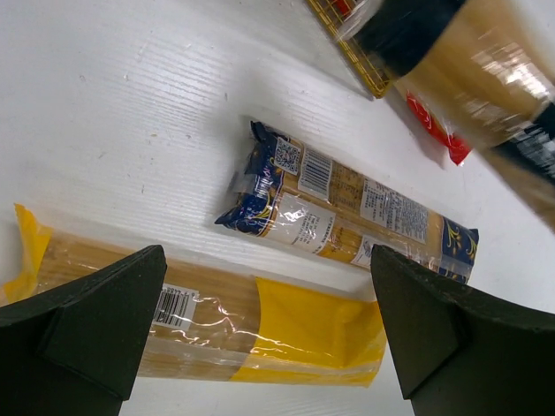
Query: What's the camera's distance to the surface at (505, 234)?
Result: roughly 0.439 meters
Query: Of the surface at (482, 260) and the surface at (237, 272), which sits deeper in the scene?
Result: the surface at (482, 260)
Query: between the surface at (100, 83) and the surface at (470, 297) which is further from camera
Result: the surface at (100, 83)
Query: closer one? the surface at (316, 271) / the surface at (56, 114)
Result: the surface at (56, 114)
